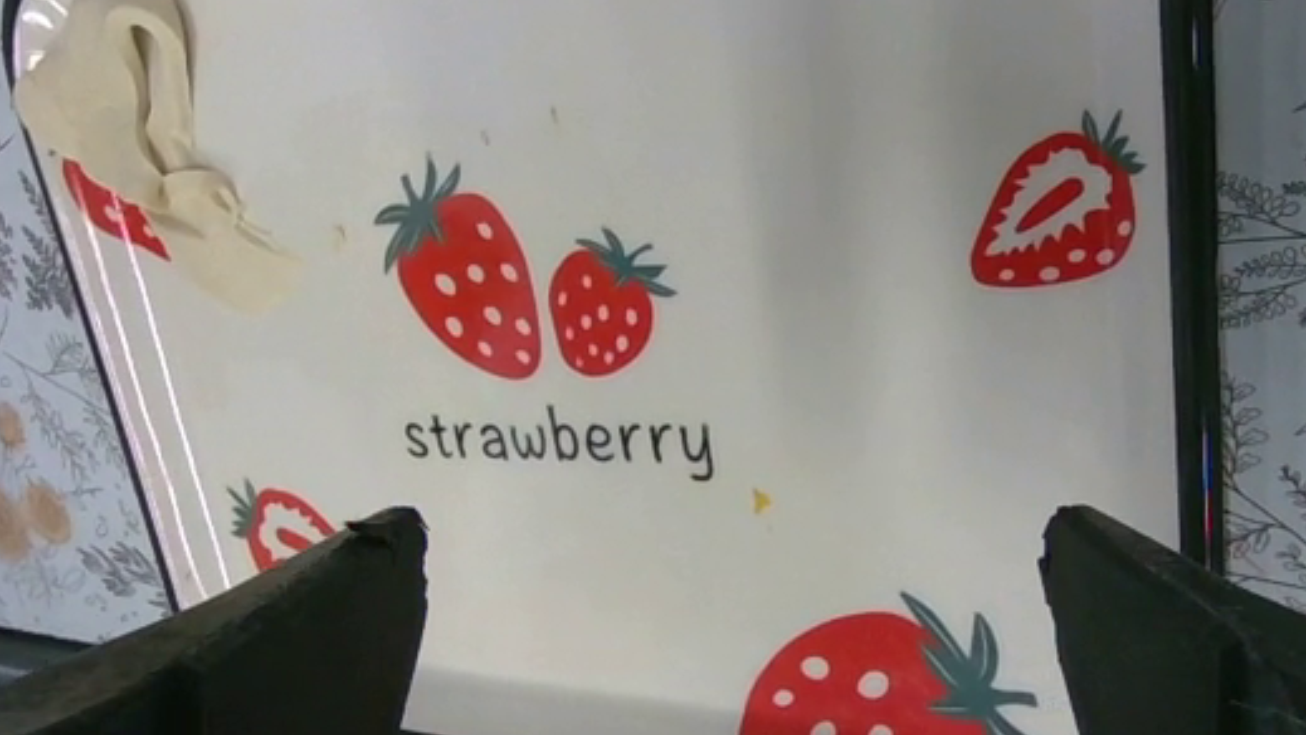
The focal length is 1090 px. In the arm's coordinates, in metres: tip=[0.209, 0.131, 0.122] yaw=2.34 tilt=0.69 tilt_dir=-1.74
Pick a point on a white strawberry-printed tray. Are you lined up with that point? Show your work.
White strawberry-printed tray: pixel (688, 79)
Going straight down, the gripper lands at: (966, 328)
Gap right in the picture ≈ -0.070 m
Gap up in the picture ≈ 0.054 m
Picture right, in the arm's axes = (cos(yaw), sin(yaw)) = (cos(2.34), sin(2.34)) = (-0.696, 0.718)
Picture up, in the arm's axes = (-sin(yaw), cos(yaw)) = (-0.718, -0.696)
Move = gap right * picture right + gap up * picture up = -0.070 * (-0.696, 0.718) + 0.054 * (-0.718, -0.696) = (0.010, -0.088) m
New position = tip + move = (0.209, 0.131) + (0.010, -0.088) = (0.219, 0.043) m
Length of the move = sqrt(0.010^2 + (-0.088)^2) = 0.089 m
Lined up (within 0.02 m)? 0.089 >= 0.02, so no
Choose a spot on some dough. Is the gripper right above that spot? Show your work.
Dough: pixel (104, 96)
Going straight down, the gripper lands at: (966, 328)
Gap right in the picture ≈ -0.272 m
Gap up in the picture ≈ 0.047 m
Picture right, in the arm's axes = (cos(yaw), sin(yaw)) = (cos(2.34), sin(2.34)) = (-0.696, 0.718)
Picture up, in the arm's axes = (-sin(yaw), cos(yaw)) = (-0.718, -0.696)
Move = gap right * picture right + gap up * picture up = -0.272 * (-0.696, 0.718) + 0.047 * (-0.718, -0.696) = (0.156, -0.228) m
New position = tip + move = (0.209, 0.131) + (0.156, -0.228) = (0.365, -0.097) m
Length of the move = sqrt(0.156^2 + (-0.228)^2) = 0.276 m
Lined up (within 0.02 m)? 0.276 >= 0.02, so no
